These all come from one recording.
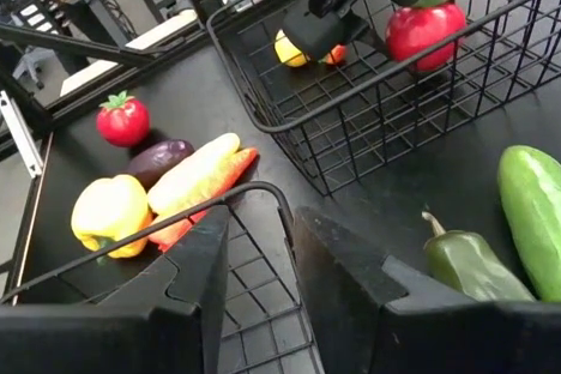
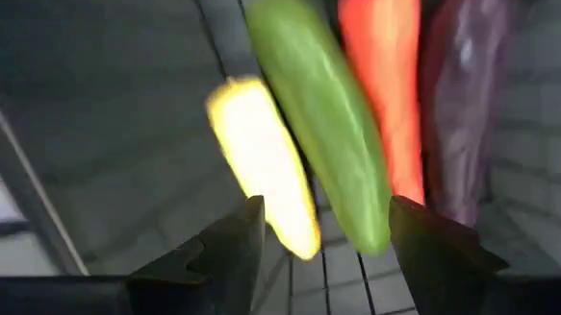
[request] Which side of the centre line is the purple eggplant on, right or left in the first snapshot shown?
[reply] left
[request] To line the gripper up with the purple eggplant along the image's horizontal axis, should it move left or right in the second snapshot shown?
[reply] right
